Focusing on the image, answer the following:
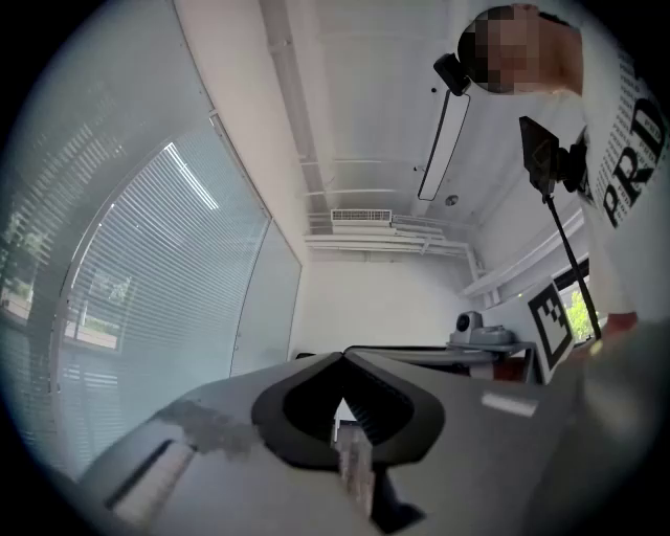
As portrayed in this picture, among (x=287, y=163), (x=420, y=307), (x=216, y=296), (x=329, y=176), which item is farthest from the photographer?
(x=420, y=307)

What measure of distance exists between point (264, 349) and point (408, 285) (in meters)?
2.673

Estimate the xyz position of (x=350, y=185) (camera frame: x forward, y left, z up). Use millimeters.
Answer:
(2465, -224, 1396)

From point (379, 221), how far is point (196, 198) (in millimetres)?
2360

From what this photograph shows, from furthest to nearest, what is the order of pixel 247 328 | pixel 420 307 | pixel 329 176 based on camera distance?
pixel 420 307, pixel 329 176, pixel 247 328

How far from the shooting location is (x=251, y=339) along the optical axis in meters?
1.358

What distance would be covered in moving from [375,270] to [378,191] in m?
1.455

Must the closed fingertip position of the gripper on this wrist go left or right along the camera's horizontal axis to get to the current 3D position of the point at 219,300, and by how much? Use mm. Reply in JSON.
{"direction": "left", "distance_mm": 865}

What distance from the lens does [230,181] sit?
99.0 centimetres

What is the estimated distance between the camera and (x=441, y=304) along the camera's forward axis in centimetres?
281.7

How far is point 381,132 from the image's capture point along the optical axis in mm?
1684

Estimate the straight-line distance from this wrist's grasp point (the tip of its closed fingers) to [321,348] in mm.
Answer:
2660

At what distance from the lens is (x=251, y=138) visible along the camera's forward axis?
1067 mm

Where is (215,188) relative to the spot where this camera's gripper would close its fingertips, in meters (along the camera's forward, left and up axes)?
(0.747, 0.840, 0.601)

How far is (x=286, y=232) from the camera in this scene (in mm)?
2002

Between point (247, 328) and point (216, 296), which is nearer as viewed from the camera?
point (216, 296)

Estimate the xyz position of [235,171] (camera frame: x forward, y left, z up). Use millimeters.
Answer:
(1007, 805, 775)

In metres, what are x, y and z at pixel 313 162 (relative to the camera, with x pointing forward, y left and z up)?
(2.064, 0.343, 1.568)

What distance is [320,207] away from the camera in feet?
9.372

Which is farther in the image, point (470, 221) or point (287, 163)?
point (470, 221)

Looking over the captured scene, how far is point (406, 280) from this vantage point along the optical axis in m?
2.974

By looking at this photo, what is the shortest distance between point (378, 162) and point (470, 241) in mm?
2710

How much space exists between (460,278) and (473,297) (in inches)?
21.56

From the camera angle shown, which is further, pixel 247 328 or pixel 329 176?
pixel 329 176

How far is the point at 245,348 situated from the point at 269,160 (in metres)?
1.893

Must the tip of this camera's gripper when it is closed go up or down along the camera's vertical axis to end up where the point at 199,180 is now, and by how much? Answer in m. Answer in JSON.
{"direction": "up", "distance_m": 0.602}

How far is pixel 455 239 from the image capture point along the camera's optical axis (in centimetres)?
294.5
